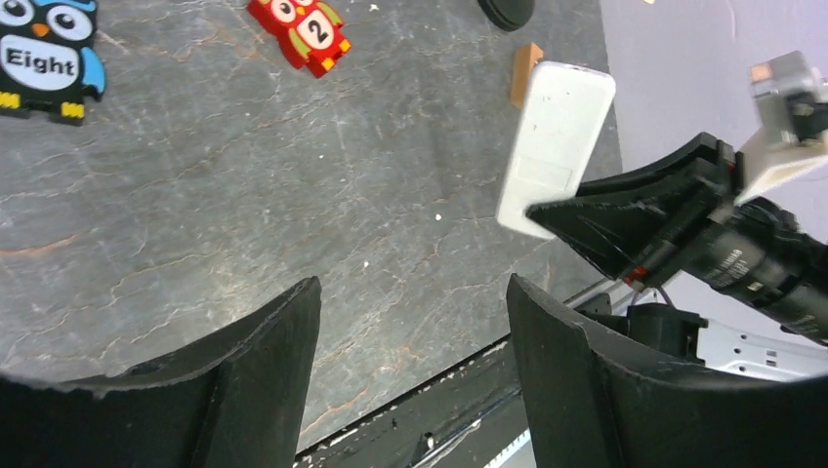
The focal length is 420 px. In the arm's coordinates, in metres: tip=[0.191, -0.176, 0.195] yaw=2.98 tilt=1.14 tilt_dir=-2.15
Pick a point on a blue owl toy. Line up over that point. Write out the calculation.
Blue owl toy: at (53, 73)
Where the gripper would land: (237, 285)
Error right in the picture ≈ -0.105 m
Error up in the picture ≈ 0.110 m
Picture right, in the arm's axes = (cos(yaw), sin(yaw)) = (cos(2.98), sin(2.98)) = (-0.987, 0.161)
Picture up, in the arm's axes = (-sin(yaw), cos(yaw)) = (-0.161, -0.987)
Move = error right * picture right + error up * picture up = -0.105 * (-0.987, 0.161) + 0.110 * (-0.161, -0.987) = (0.086, -0.125) m
Target = tip + move = (0.191, -0.176) + (0.086, -0.125) = (0.277, -0.301) m
Length of the move = sqrt(0.086^2 + (-0.125)^2) = 0.152 m
Lined up to begin with (within 0.02 m)? 0.152 >= 0.02, so no
